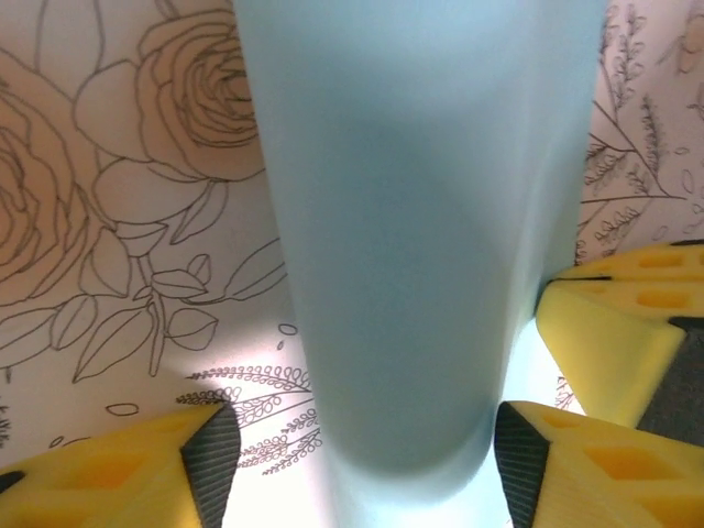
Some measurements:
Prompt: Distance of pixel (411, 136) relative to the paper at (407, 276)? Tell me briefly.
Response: approx 1.1 in

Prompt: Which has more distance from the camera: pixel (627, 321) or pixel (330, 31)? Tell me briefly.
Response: Pixel (627, 321), I'd say.

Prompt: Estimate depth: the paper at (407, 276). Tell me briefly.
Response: Somewhere near 3.5 in.

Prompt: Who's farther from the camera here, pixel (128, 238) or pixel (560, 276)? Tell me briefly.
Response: Pixel (560, 276), I'd say.

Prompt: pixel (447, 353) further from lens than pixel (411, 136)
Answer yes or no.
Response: yes

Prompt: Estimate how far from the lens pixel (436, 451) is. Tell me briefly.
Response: Roughly 4.4 in.

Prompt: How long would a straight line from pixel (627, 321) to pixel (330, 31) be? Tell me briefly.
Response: approx 3.2 in

